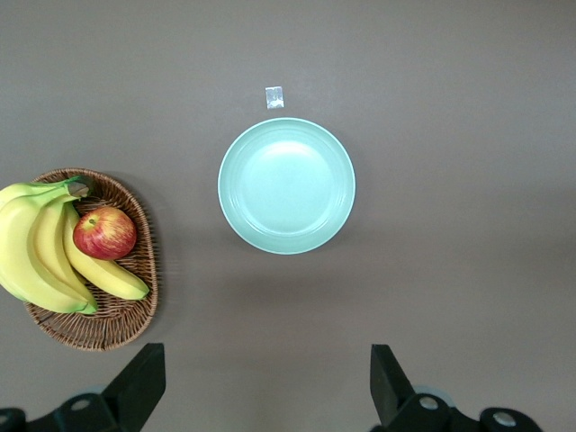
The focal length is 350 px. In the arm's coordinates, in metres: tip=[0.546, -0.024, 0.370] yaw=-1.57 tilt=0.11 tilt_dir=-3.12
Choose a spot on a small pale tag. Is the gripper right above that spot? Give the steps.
Small pale tag: pixel (274, 97)
Spot straight below the gripper: (283, 212)
Offset right in the image ≈ -0.011 m
Offset up in the image ≈ 0.168 m
Image right, in the arm's axes = (cos(yaw), sin(yaw)) = (cos(-1.57), sin(-1.57)) = (0.001, -1.000)
Image up, in the arm's axes = (-sin(yaw), cos(yaw)) = (1.000, 0.001)
Move = offset right · image right + offset up · image up = -0.011 · (0.001, -1.000) + 0.168 · (1.000, 0.001) = (0.168, 0.011) m
Goal = tip + move = (0.546, -0.024) + (0.168, 0.011) = (0.714, -0.013) m
Distance to move = √(0.168² + 0.011²) = 0.168 m
Lined up (within 0.02 m)? 0.168 ≥ 0.02, so no
